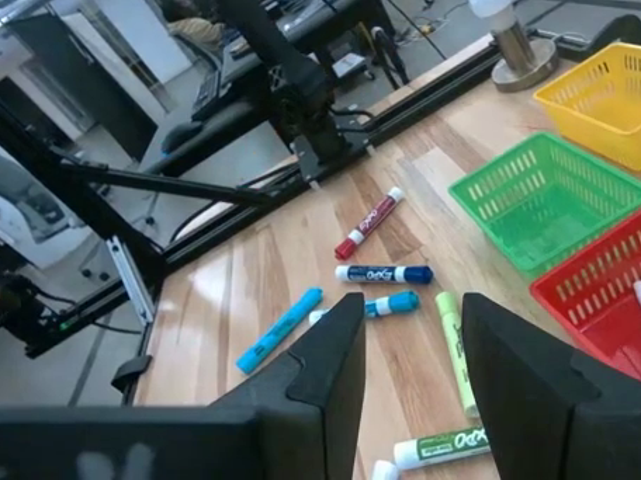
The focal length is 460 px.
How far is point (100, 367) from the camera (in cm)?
235.1
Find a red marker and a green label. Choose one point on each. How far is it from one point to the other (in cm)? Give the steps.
Red marker: pixel (383, 211), depth ≈ 57.7 cm
Green label: pixel (467, 440), depth ≈ 30.5 cm
Gap in the image plane ≈ 17.2 cm
Depth gap = 57.7 − 30.5 = 27.2 cm
Distance = √(gap in the image plane² + depth gap²) = √(17.2² + 27.2²) = 32.2 cm
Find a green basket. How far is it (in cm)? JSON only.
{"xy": [544, 197], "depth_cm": 46.4}
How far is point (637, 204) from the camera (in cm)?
32.6
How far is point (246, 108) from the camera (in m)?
1.139
